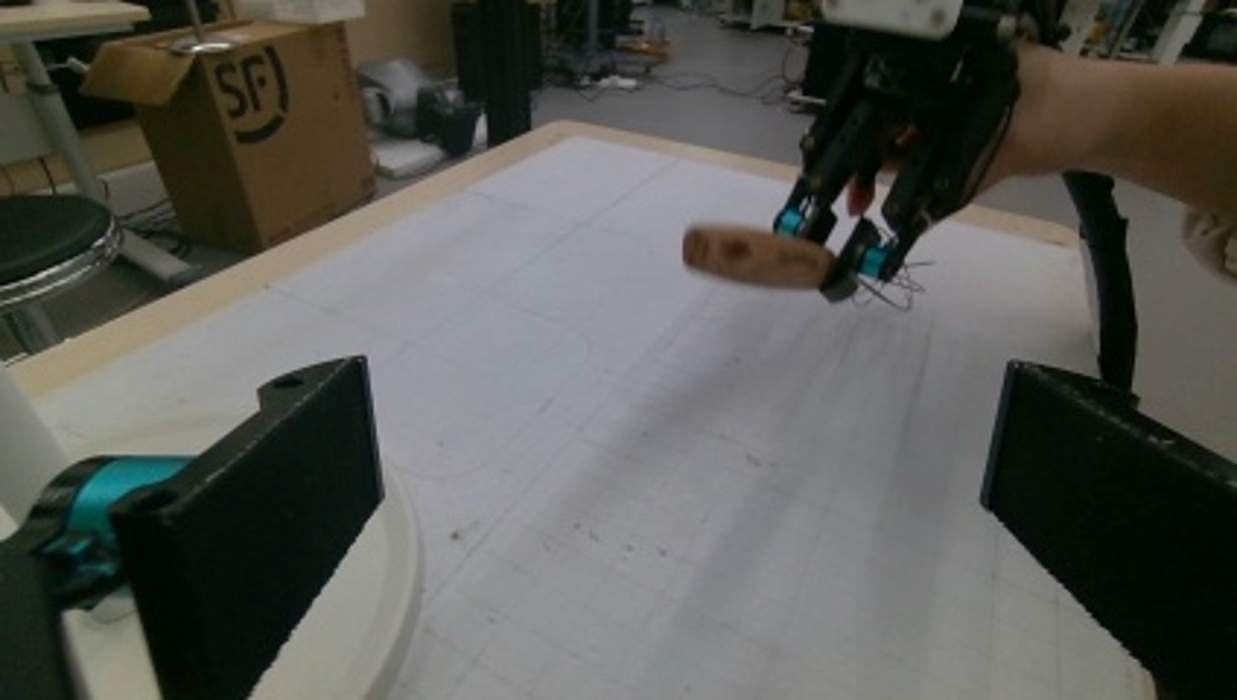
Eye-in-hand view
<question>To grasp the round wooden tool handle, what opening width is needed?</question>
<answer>roughly 0.9 inches</answer>
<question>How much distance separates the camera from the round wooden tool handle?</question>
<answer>roughly 10.4 inches</answer>
